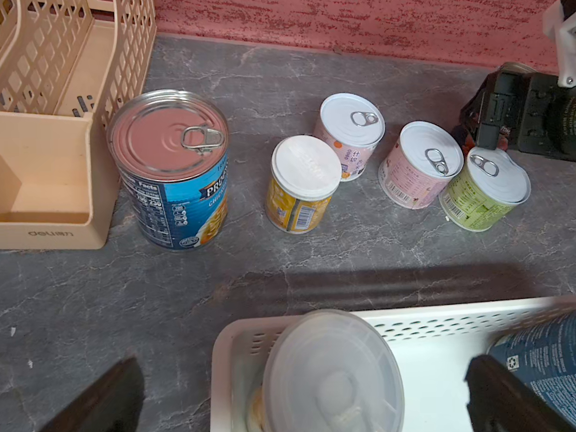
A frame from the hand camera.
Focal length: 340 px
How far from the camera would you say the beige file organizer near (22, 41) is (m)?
~0.308 meters
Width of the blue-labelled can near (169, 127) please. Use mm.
~76 millimeters
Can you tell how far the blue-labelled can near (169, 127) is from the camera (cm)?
~26.1 centimeters
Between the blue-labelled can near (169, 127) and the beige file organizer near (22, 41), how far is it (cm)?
~17.9 centimeters
